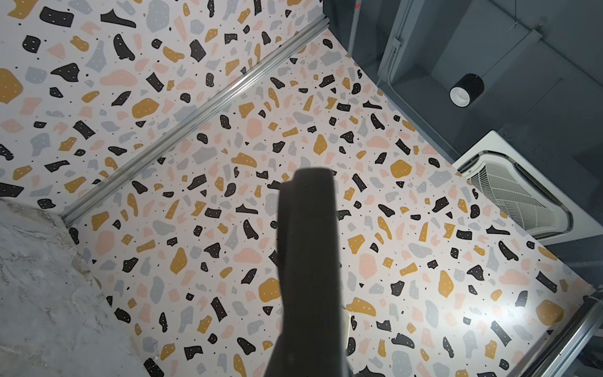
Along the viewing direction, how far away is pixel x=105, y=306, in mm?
641 millimetres.

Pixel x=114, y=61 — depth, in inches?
23.1 inches.

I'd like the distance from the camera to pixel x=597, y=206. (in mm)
1976 millimetres.

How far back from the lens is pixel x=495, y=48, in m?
2.485 metres.

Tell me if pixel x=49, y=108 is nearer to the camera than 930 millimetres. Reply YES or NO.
YES.

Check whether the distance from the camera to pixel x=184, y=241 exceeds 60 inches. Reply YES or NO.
NO.

